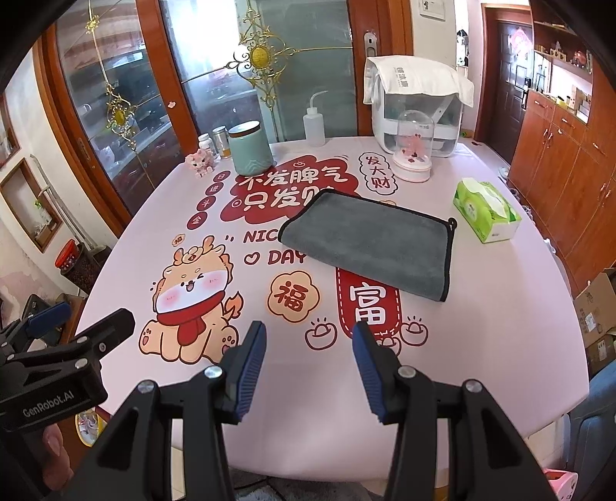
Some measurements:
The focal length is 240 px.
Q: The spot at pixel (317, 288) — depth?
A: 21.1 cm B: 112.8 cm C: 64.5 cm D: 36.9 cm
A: D
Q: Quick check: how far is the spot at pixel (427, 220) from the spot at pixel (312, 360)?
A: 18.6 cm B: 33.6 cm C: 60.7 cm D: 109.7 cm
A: B
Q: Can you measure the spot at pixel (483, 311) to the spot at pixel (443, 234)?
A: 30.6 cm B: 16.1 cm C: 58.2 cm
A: B
